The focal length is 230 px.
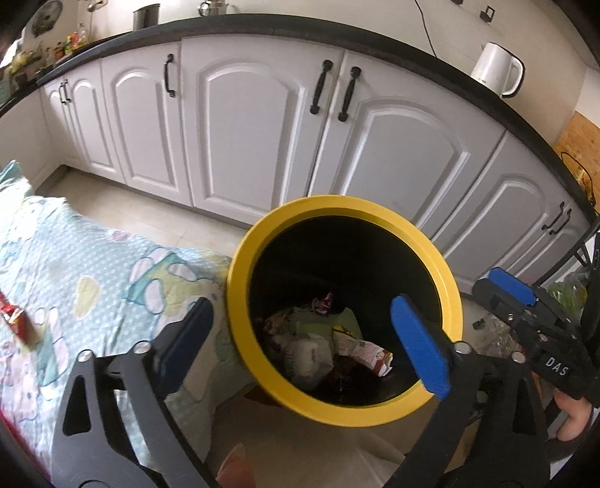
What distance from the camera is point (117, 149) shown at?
0.658m

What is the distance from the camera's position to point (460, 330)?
0.670ft

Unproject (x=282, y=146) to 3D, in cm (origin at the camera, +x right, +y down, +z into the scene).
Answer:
(-4.2, -22.5, 53.5)

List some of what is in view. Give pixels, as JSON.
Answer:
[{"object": "light blue cartoon-print cloth", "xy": [93, 277]}, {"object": "white kettle", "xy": [494, 71]}, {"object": "red wrapper", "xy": [16, 322]}]

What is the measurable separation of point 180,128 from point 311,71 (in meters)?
0.404

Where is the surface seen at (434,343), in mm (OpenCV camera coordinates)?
(54, 42, 73)

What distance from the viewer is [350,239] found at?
331 mm

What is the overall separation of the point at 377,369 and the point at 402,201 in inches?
16.81

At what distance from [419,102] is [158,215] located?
99.9cm

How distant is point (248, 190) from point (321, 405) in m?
0.611

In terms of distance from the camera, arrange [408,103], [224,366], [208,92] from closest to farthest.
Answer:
[224,366], [408,103], [208,92]

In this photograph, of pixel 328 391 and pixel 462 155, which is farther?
pixel 462 155

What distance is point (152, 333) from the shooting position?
119 millimetres

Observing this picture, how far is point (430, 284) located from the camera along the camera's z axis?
0.271 m

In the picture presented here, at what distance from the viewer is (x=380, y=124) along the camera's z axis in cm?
42.8

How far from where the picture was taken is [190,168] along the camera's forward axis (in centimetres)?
65.4

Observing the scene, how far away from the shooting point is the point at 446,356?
0.212ft

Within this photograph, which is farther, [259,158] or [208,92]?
[259,158]
